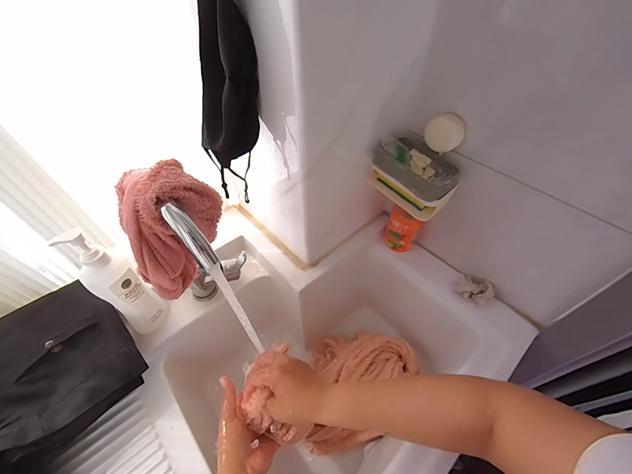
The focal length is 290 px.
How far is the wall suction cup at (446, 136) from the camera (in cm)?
43.9
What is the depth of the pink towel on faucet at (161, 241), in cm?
35.3
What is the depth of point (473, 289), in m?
0.512
